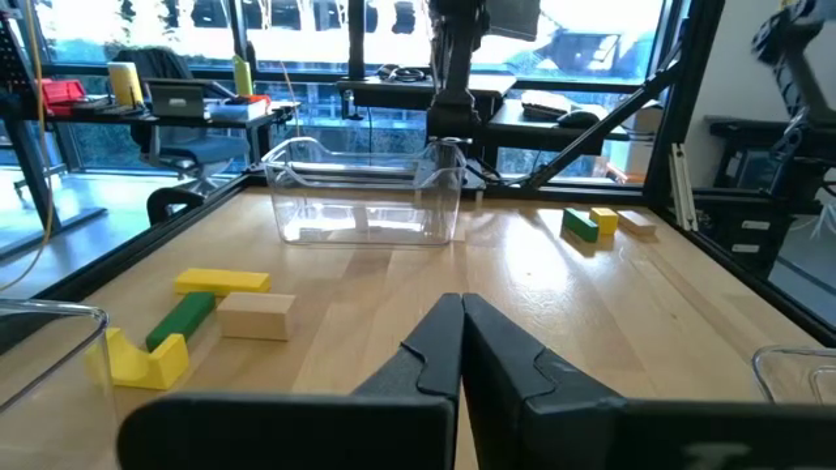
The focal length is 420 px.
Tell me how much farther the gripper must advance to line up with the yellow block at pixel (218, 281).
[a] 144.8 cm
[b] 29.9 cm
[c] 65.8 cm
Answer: b
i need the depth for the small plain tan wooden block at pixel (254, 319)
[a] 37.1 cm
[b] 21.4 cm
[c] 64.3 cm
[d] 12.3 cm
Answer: a
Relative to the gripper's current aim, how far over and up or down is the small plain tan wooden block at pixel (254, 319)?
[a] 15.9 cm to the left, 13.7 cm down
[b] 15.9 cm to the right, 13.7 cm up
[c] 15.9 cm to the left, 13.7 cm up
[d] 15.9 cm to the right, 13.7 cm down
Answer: a
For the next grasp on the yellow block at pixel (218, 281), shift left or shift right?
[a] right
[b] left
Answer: b
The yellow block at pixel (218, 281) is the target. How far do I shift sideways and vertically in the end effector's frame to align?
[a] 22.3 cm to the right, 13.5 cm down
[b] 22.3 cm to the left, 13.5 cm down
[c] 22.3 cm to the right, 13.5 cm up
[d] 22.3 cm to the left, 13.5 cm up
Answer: b
